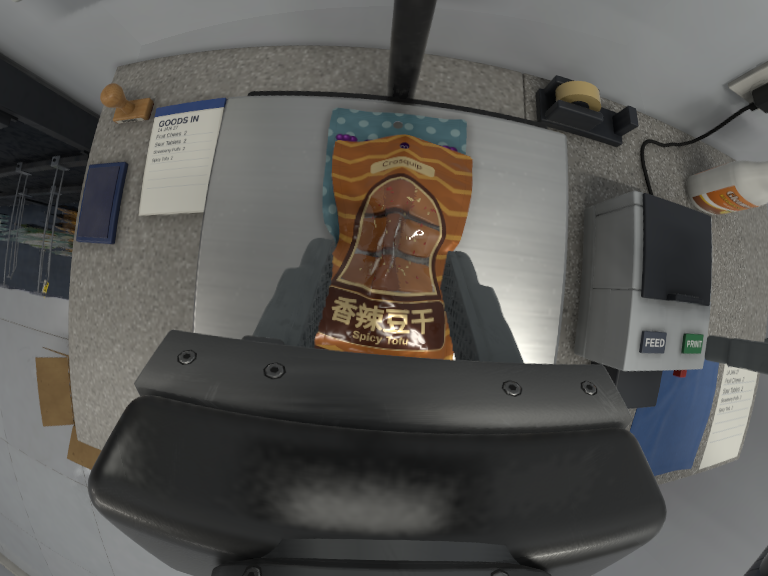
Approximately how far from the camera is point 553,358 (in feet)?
0.934

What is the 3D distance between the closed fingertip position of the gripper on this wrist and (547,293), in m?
0.184

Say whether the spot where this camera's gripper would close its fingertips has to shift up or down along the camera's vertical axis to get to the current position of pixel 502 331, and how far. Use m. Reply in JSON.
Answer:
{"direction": "down", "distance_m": 0.025}

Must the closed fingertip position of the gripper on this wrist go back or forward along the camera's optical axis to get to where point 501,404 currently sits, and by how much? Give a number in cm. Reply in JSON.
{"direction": "back", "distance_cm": 9.5}

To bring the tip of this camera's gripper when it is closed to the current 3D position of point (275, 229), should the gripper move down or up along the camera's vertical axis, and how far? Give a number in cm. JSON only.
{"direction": "up", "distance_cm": 3.6}

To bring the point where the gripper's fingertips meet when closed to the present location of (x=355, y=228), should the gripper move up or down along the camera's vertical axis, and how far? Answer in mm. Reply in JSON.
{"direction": "up", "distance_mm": 27}

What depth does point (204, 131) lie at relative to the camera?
0.369 metres

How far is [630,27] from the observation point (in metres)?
0.246

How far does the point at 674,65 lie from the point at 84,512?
2.681m

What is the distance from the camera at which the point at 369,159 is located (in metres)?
0.254

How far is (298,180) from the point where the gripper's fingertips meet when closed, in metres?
0.154

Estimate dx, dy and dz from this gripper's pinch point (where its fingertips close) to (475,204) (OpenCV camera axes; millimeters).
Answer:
(73, -57, 118)

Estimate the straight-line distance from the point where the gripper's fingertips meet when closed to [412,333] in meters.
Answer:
0.073

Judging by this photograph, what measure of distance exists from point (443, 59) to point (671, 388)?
562mm

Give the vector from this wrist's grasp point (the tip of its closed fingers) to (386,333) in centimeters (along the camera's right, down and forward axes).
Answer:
(-0.1, 3.9, 5.6)

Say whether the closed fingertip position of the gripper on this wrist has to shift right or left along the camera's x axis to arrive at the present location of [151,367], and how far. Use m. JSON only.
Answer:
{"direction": "left", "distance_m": 0.052}

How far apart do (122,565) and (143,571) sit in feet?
0.537

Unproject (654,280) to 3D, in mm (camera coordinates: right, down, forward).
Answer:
(266, -7, 282)

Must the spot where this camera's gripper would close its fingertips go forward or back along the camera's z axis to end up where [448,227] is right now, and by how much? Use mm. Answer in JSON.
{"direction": "forward", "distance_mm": 73}

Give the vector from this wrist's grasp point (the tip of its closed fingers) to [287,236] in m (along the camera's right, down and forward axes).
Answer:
(-0.079, -0.030, 0.113)
